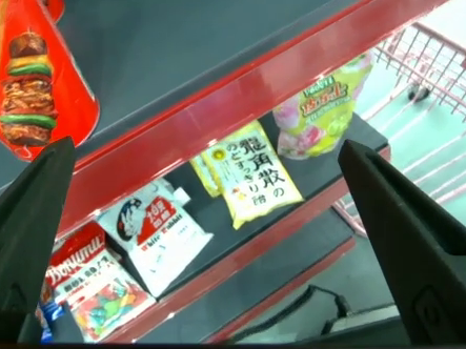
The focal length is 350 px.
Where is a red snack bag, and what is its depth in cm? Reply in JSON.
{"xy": [92, 284], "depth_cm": 55.1}
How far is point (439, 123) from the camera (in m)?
1.183
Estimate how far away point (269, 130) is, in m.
0.661
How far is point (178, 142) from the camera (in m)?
0.233
